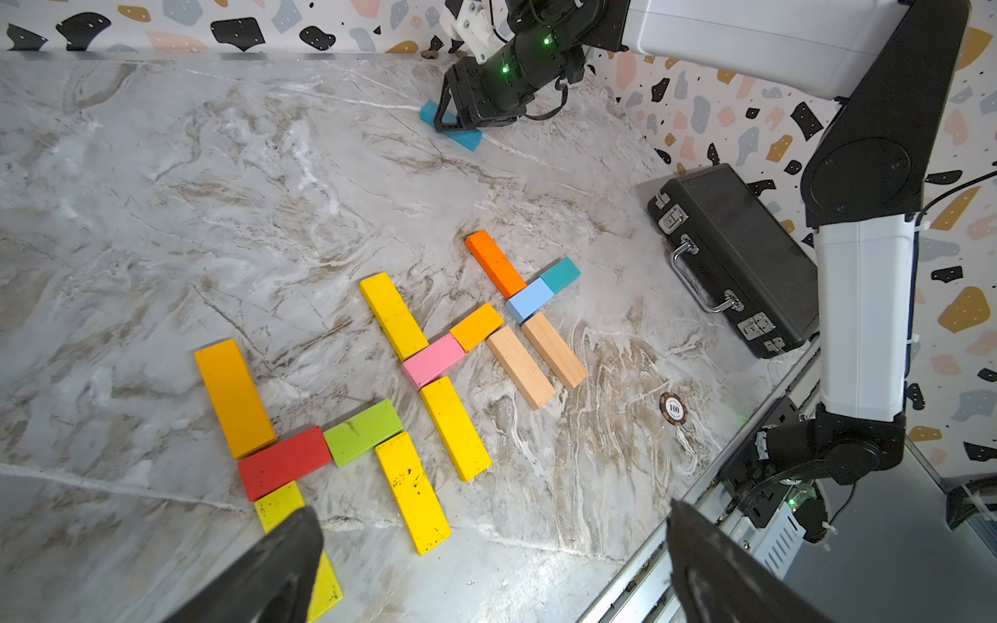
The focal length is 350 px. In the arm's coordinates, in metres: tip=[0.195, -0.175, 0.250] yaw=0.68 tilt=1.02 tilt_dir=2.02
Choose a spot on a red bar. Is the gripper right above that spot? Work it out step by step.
Red bar: pixel (299, 455)
Going straight down, the gripper lands at: (394, 531)
Offset right in the picture ~ -0.082 m
Offset up in the picture ~ 0.050 m
Picture right, in the arm's axes = (cos(yaw), sin(yaw)) = (cos(0.68), sin(0.68)) = (0.778, 0.629)
Picture up, in the arm's axes = (-sin(yaw), cos(yaw)) = (-0.629, 0.778)
Move = offset right * picture right + offset up * picture up = -0.082 * (0.778, 0.629) + 0.050 * (-0.629, 0.778) = (-0.095, -0.013) m
Goal = tip + move = (0.195, -0.175) + (-0.095, -0.013) = (0.100, -0.188) m
Length of the move = sqrt((-0.095)**2 + (-0.013)**2) = 0.096 m
Lined up (within 0.02 m)? 0.096 >= 0.02, so no
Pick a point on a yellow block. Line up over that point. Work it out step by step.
Yellow block: pixel (413, 491)
Going straight down, the gripper lands at: (394, 531)
Offset right in the picture ~ 0.011 m
Offset up in the picture ~ 0.027 m
Picture right, in the arm's axes = (cos(yaw), sin(yaw)) = (cos(0.68), sin(0.68)) = (0.778, 0.629)
Picture up, in the arm's axes = (-sin(yaw), cos(yaw)) = (-0.629, 0.778)
Move = offset right * picture right + offset up * picture up = 0.011 * (0.778, 0.629) + 0.027 * (-0.629, 0.778) = (-0.008, 0.028) m
Goal = tip + move = (0.195, -0.175) + (-0.008, 0.028) = (0.187, -0.147) m
Length of the move = sqrt((-0.008)**2 + 0.028**2) = 0.029 m
Lined up before moving (within 0.02 m)? 0.029 >= 0.02, so no
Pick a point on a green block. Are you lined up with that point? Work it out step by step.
Green block: pixel (372, 427)
Going straight down, the gripper lands at: (394, 531)
Offset right in the picture ~ -0.031 m
Offset up in the picture ~ 0.075 m
Picture right, in the arm's axes = (cos(yaw), sin(yaw)) = (cos(0.68), sin(0.68)) = (0.778, 0.629)
Picture up, in the arm's axes = (-sin(yaw), cos(yaw)) = (-0.629, 0.778)
Move = offset right * picture right + offset up * picture up = -0.031 * (0.778, 0.629) + 0.075 * (-0.629, 0.778) = (-0.071, 0.039) m
Goal = tip + move = (0.195, -0.175) + (-0.071, 0.039) = (0.124, -0.136) m
Length of the move = sqrt((-0.071)**2 + 0.039**2) = 0.081 m
Lined up (within 0.02 m)? 0.081 >= 0.02, so no
